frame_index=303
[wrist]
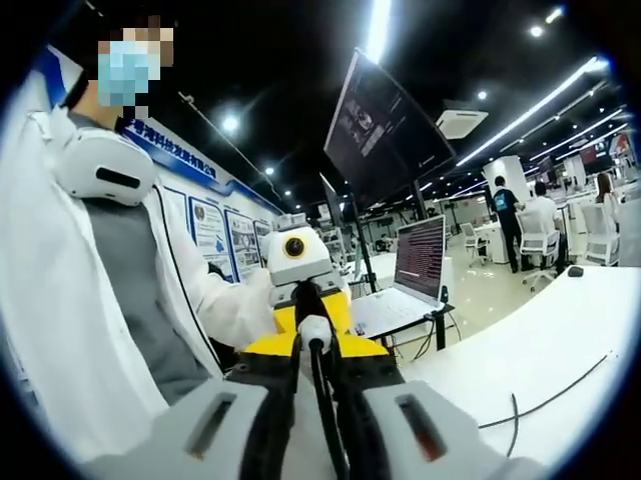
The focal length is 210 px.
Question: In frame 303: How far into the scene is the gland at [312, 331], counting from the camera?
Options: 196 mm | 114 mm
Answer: 114 mm

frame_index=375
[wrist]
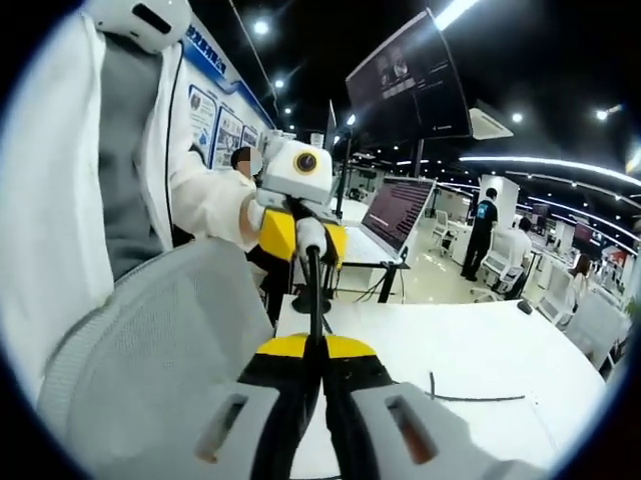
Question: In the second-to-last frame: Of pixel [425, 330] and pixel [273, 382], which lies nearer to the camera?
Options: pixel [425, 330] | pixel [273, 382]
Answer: pixel [273, 382]

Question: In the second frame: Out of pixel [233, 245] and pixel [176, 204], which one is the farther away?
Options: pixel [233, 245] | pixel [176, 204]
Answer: pixel [233, 245]

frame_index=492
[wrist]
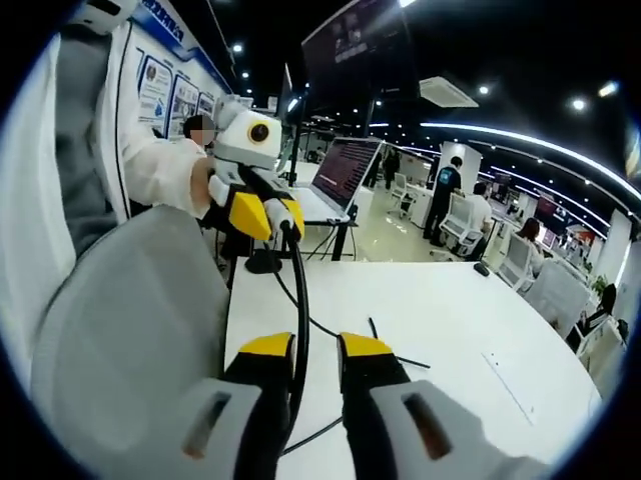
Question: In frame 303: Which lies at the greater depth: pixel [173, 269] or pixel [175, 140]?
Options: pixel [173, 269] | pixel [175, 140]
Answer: pixel [175, 140]

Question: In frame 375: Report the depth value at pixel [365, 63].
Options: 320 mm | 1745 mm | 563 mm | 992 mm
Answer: 563 mm

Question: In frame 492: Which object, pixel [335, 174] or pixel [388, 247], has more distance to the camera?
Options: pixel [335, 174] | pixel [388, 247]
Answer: pixel [388, 247]

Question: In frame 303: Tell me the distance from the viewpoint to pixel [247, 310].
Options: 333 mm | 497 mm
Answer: 333 mm

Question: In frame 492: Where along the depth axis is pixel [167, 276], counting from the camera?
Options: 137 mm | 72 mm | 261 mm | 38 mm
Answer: 261 mm

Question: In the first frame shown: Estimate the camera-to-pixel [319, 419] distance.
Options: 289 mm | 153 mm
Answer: 289 mm

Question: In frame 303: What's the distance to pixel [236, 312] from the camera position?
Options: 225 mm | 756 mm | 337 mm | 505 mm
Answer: 337 mm

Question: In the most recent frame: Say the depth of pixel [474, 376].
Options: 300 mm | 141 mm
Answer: 300 mm

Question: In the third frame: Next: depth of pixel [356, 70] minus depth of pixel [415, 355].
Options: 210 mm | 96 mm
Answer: 96 mm

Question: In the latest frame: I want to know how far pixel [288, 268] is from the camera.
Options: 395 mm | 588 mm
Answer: 588 mm

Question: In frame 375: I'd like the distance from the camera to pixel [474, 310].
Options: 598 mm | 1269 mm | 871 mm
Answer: 598 mm

